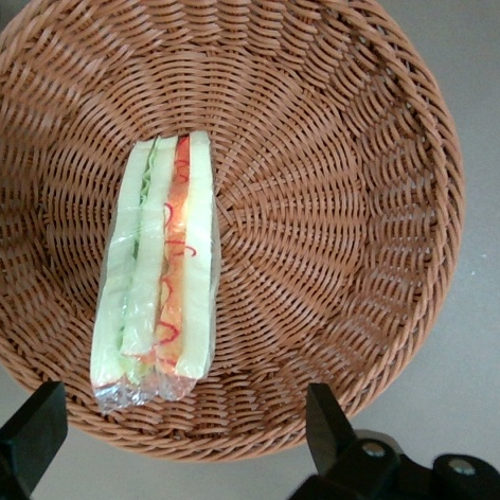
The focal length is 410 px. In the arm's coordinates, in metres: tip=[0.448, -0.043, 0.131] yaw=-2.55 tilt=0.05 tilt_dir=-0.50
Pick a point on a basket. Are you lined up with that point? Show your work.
Basket: at (354, 212)
Going straight down, the gripper lands at: (190, 385)
Error right in the picture ≈ 0.097 m
Error up in the picture ≈ 0.069 m
Picture right, in the arm's axes = (cos(yaw), sin(yaw)) = (cos(-2.55), sin(-2.55)) = (-0.830, -0.558)
Picture up, in the arm's axes = (-sin(yaw), cos(yaw)) = (0.558, -0.830)
Move = error right · picture right + error up · picture up = 0.097 · (-0.830, -0.558) + 0.069 · (0.558, -0.830) = (-0.042, -0.111) m
Target = tip + move = (0.448, -0.043) + (-0.042, -0.111) = (0.406, -0.154) m
Distance to move = √((-0.042)² + (-0.111)²) = 0.119 m
Lined up (within 0.02 m)? 0.119 ≥ 0.02, so no
